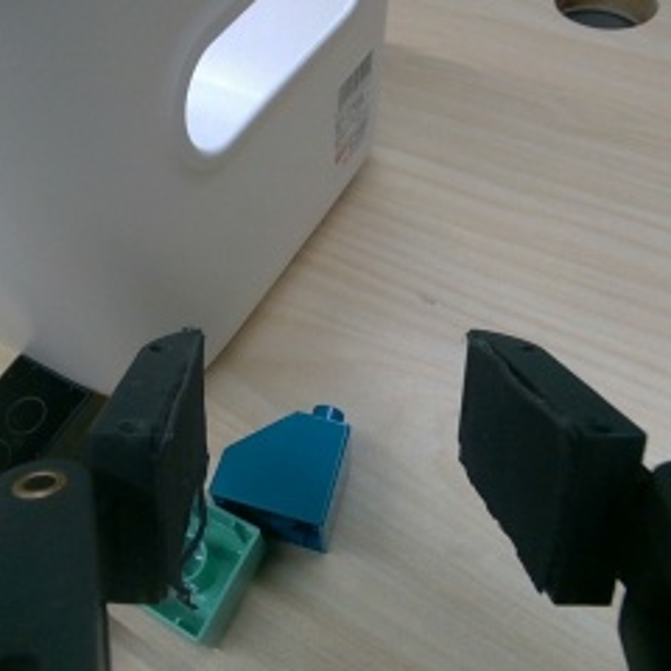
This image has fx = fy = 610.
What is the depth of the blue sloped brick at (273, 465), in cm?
16.5
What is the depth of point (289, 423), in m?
0.169
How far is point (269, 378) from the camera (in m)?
0.211
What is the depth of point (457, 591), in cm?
16.9
